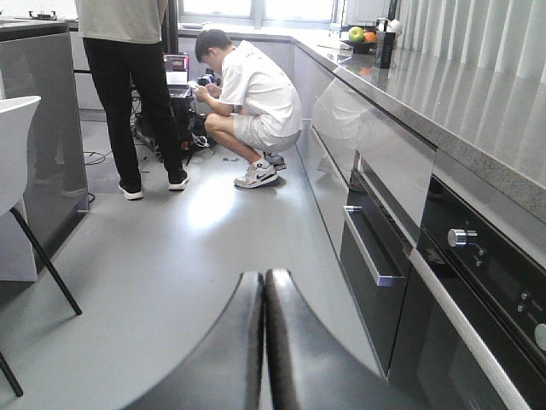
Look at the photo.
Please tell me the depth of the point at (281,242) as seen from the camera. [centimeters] About 202.5 centimeters.
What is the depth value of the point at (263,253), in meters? About 1.936 meters.
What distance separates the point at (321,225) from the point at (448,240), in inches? About 53.5 inches.
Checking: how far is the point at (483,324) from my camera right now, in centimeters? About 67.8 centimeters.
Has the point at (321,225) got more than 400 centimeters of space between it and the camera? No.
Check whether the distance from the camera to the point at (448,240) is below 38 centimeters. No.
